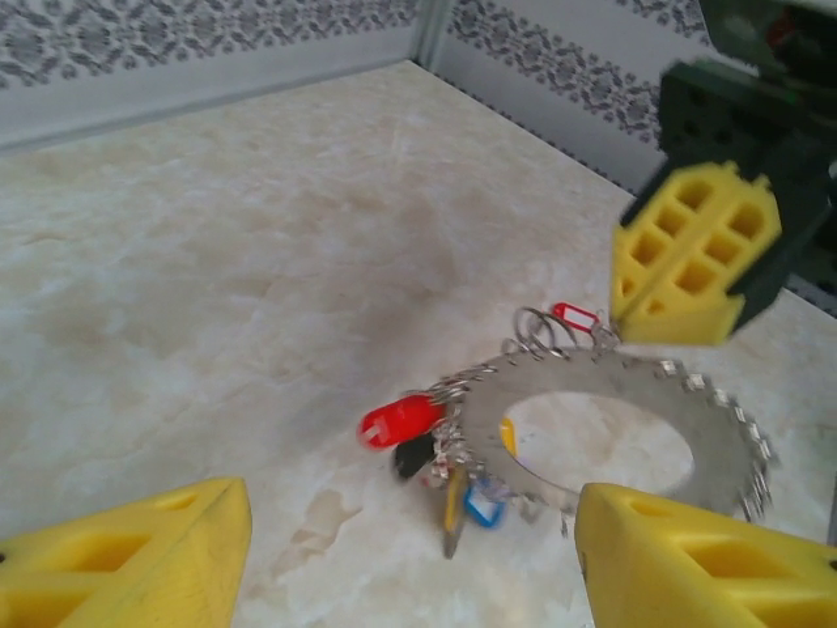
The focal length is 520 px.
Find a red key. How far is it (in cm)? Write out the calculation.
Location: (406, 419)
Endpoints: (359, 437), (439, 405)
Size in pixels = sqrt((439 - 359)**2 + (437 - 405)**2) = 86 px
Real size ~ 4.3 cm
Depth = focal length * real size / size in pixels = 520 * 4.3 / 86 = 26.0 cm
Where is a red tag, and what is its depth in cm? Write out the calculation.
Location: (580, 319)
Endpoints: (554, 309), (594, 324)
Size in pixels = sqrt((594 - 554)**2 + (324 - 309)**2) = 43 px
Real size ~ 4.2 cm
Depth = focal length * real size / size in pixels = 520 * 4.2 / 43 = 50.8 cm
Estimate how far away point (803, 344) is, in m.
0.55
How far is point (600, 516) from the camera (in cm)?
8.4
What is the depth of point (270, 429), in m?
0.34
